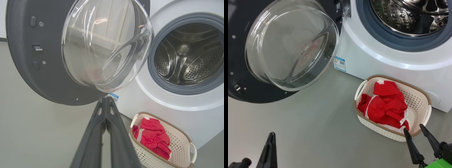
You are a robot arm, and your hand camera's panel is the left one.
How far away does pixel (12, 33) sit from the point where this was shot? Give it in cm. approximately 17.7 centimeters
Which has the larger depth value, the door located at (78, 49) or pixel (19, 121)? pixel (19, 121)
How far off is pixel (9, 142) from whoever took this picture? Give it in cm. approximately 45.1 centimeters
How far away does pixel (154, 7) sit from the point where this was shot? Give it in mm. approximately 440 millimeters
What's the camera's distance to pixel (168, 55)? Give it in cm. approximately 56.0 centimeters
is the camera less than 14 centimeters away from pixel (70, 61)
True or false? false
